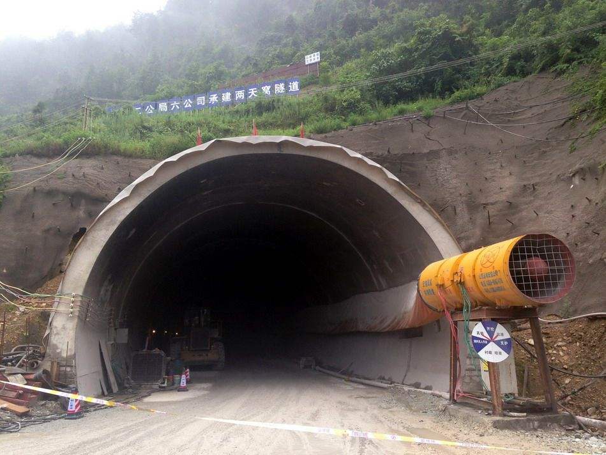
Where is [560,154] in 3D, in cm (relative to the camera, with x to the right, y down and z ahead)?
(801, -226, 1511)

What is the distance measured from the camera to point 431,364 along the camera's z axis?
10666mm

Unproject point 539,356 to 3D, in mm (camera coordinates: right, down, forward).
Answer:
(3561, 1943, 7291)

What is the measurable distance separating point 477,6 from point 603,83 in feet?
79.8

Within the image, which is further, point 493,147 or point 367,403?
point 493,147

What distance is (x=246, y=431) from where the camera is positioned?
7.03 meters

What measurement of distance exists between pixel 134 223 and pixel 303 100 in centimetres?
2082

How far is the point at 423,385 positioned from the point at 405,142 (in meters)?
10.9

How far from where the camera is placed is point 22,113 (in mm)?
47764

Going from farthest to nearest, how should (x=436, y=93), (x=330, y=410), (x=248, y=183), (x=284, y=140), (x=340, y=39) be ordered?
1. (x=340, y=39)
2. (x=436, y=93)
3. (x=248, y=183)
4. (x=284, y=140)
5. (x=330, y=410)

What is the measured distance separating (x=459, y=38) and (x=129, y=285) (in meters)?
20.2

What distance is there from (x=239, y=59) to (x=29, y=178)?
5029 centimetres

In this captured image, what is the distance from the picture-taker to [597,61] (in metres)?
16.0

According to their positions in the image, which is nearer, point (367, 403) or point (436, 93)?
point (367, 403)

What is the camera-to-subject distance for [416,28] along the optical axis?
1445 inches

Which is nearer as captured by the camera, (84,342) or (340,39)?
(84,342)

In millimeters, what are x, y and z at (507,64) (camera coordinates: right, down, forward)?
(8724, -6966, 20708)

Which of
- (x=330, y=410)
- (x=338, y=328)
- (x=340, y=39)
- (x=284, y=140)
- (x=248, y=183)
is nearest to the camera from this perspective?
(x=330, y=410)

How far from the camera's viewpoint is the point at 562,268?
675 cm

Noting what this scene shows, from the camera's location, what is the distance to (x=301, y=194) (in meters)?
13.9

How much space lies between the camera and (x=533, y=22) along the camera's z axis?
2335 cm

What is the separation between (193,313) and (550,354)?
14.1 metres

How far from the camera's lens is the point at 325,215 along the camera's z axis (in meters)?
14.5
